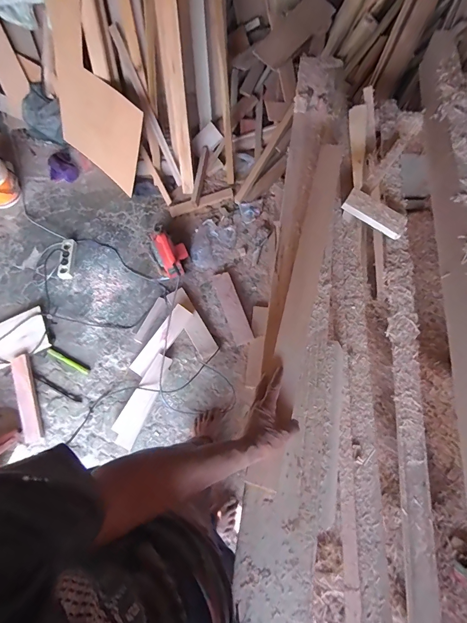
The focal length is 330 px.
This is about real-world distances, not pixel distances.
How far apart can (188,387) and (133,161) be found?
116.6 cm

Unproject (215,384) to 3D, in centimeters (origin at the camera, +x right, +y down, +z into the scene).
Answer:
(-7.7, 30.6, 140.3)

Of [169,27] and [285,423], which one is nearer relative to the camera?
[285,423]

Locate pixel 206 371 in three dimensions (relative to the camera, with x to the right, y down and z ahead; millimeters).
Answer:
(-113, 254, 1414)

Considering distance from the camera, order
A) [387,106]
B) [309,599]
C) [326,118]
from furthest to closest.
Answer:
[387,106] → [326,118] → [309,599]

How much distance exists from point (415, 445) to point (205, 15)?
1.88 meters

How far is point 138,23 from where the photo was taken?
4.891 feet

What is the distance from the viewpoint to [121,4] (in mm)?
1465

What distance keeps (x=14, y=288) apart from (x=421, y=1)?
2090 millimetres

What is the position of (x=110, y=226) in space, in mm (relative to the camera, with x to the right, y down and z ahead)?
(-642, -442, 1737)

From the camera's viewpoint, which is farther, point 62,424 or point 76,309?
point 76,309

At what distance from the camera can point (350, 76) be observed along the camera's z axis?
1569 millimetres

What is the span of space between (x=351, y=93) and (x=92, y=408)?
6.057 ft

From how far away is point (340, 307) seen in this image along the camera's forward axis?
0.86 meters

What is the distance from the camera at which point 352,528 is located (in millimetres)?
675

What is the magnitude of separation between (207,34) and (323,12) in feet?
2.12

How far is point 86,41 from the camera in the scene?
1.52 meters

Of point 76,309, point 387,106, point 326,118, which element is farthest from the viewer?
point 76,309

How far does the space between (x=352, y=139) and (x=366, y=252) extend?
1.356ft

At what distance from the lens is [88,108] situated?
5.659 feet

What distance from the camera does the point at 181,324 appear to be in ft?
4.78

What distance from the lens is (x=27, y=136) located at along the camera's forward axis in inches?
76.55

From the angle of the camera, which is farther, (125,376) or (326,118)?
(125,376)
